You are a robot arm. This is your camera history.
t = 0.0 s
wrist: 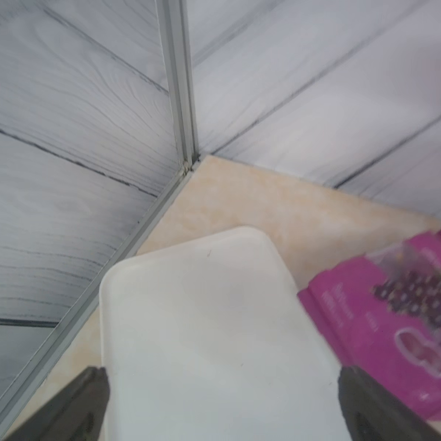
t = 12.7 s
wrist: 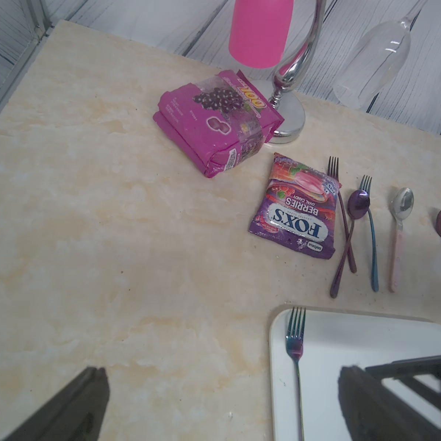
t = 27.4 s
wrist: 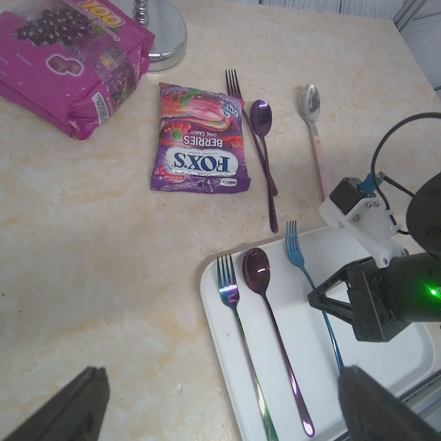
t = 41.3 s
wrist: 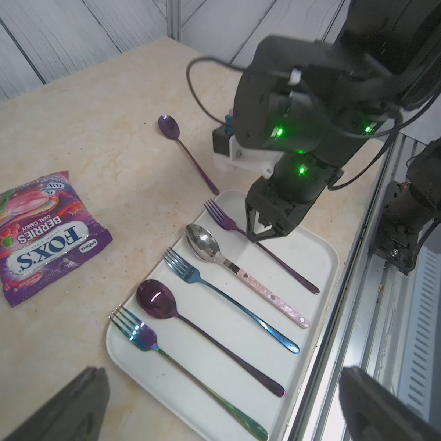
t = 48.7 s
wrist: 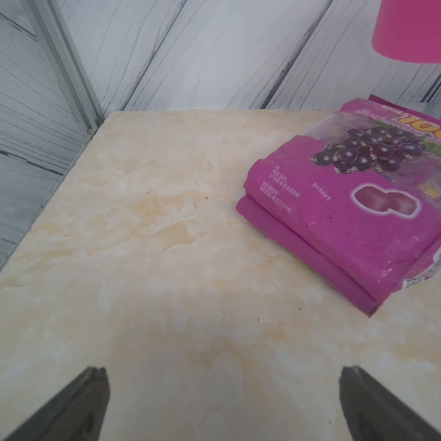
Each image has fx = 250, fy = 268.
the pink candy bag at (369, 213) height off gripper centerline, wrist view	0.026 meters up
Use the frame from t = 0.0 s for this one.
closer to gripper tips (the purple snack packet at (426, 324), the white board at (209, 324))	the white board
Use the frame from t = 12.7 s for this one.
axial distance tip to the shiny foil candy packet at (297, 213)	0.273 meters
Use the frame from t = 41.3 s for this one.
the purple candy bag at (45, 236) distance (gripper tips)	0.296 meters
